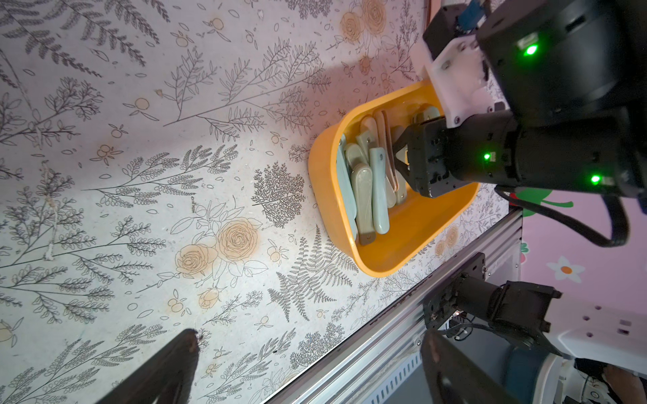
- Should the TCP slide left or right to align with the green knives? Reply in plain English.
- Confirmed: right.
- Should the end effector go left or right so it's aligned with the storage box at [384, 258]? Reply in plain English.
- Right for the storage box.
- How far should I advance the hand so its fingertips are level with the storage box? Roughly is fine. Reply in plain English.
- Estimated 147 millimeters.
